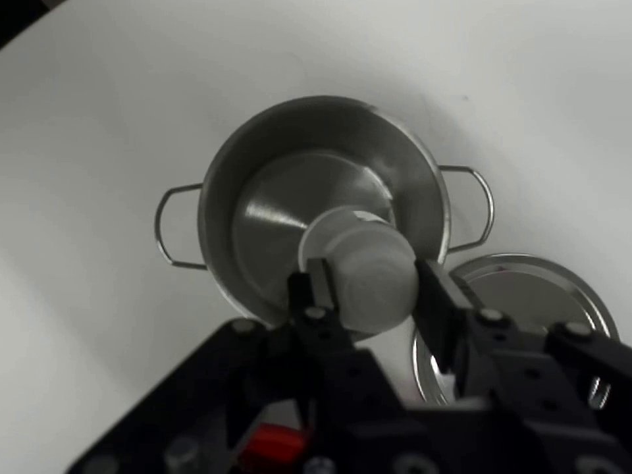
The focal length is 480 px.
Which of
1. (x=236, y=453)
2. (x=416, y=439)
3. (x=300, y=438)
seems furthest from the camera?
(x=300, y=438)

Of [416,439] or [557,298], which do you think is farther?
[557,298]

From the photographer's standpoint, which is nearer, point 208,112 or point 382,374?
point 382,374

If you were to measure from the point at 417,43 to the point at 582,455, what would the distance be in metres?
0.23

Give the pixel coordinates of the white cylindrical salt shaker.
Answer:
(378,280)

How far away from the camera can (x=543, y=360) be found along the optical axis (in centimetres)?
10.6

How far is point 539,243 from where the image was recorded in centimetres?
25.3

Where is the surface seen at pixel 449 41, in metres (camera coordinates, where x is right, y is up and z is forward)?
(0.069, 0.102, 0.258)

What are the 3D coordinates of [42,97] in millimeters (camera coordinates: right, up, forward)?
(-151, 77, 257)

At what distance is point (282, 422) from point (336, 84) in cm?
17.8

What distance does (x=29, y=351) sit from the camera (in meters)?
0.25

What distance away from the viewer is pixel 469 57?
0.26 m

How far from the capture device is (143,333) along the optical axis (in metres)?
0.25

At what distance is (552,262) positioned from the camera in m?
0.25

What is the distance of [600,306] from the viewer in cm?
25.0

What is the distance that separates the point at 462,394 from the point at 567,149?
0.571ft

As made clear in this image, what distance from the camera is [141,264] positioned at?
249mm

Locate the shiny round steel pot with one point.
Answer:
(288, 188)

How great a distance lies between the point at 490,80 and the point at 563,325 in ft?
0.55

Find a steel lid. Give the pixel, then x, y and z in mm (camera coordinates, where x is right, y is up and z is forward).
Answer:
[525, 290], at (104, -27, 249)
